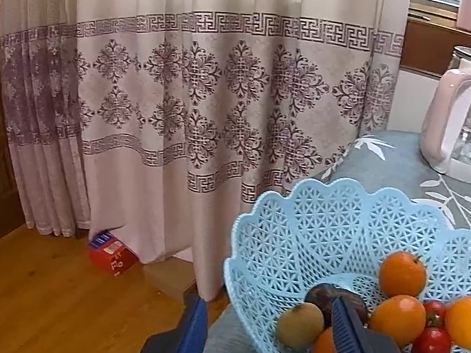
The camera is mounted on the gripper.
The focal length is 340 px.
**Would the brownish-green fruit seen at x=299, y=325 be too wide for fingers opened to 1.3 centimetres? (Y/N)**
Y.

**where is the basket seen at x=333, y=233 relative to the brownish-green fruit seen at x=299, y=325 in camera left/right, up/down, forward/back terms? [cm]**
Right: 3.7 centimetres, then up: 4.8 centimetres, then forward: 9.7 centimetres.

